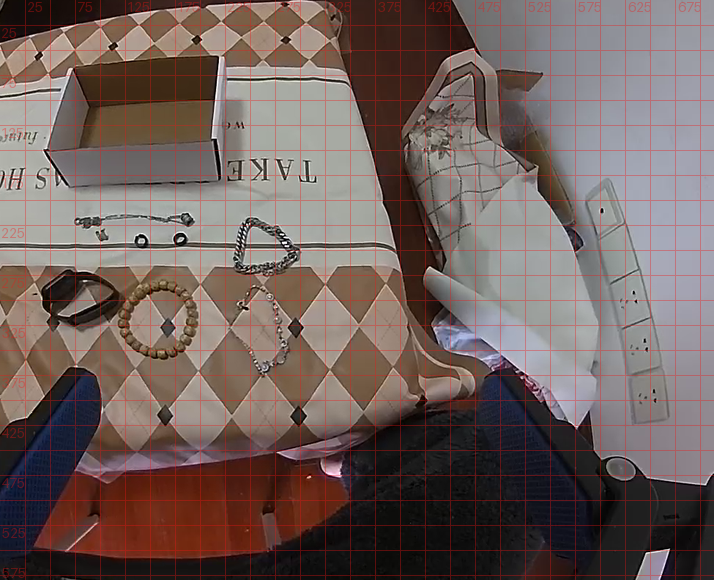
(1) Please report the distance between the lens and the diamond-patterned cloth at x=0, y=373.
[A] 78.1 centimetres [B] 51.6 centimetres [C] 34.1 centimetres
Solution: [C]
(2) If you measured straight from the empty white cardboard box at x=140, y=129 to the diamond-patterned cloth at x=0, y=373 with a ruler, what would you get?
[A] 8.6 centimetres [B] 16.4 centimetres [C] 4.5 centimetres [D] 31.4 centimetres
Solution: [D]
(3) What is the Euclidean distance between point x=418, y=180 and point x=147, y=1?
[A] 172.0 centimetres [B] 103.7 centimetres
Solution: [B]
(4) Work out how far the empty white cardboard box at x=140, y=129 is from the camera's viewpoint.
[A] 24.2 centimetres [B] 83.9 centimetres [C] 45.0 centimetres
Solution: [C]
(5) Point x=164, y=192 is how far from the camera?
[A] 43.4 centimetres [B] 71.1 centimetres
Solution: [A]
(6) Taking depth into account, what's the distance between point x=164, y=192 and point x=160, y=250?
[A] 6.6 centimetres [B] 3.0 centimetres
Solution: [A]
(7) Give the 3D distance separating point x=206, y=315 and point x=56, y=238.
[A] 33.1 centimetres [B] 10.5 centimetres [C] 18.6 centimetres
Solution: [C]
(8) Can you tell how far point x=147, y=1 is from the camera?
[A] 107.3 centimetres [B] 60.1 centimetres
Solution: [A]
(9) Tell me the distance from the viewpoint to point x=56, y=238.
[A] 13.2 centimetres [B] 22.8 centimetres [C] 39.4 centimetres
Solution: [C]
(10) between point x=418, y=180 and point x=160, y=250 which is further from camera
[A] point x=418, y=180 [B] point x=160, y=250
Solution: [A]
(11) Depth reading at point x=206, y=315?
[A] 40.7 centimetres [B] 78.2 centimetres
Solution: [A]
